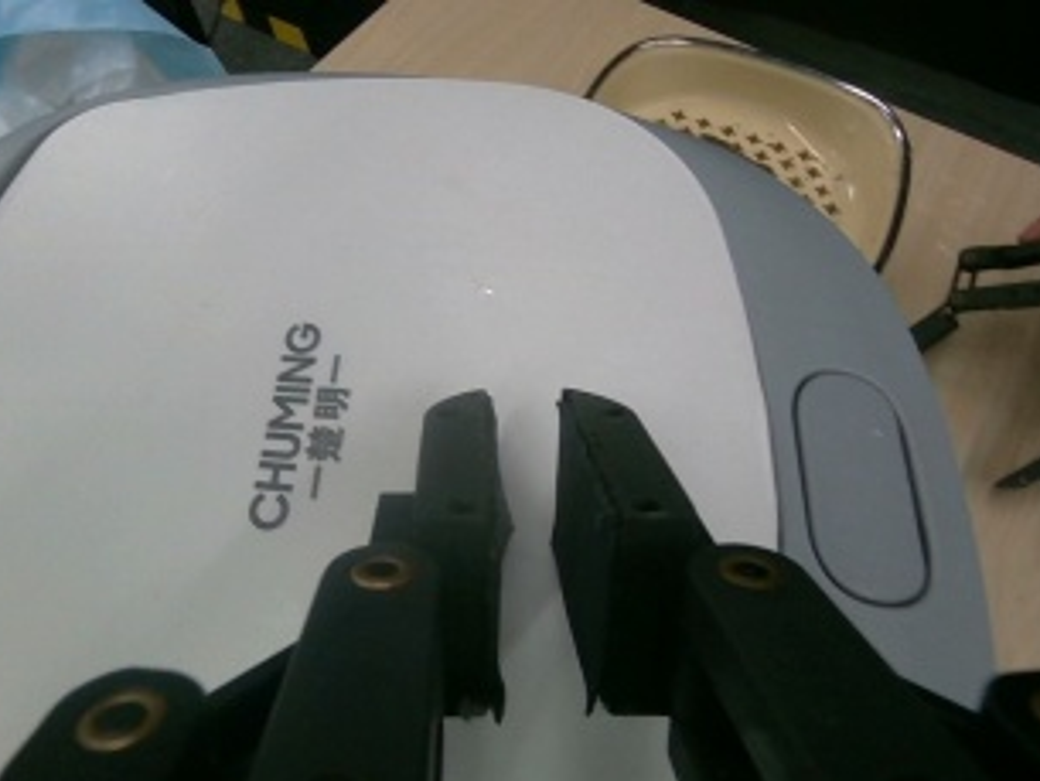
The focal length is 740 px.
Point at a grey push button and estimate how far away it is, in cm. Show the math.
Location: (860, 509)
Edges: (835, 374), (880, 601)
Apparent size = sqrt((880 - 835)**2 + (601 - 374)**2) = 231 px
True size ~ 4.0 cm
Distance = focal length * true size / apparent size = 740 * 4.0 / 231 = 12.8 cm
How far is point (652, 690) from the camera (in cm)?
7.8
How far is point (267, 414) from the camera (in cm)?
10.6
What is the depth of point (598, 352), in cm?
11.7
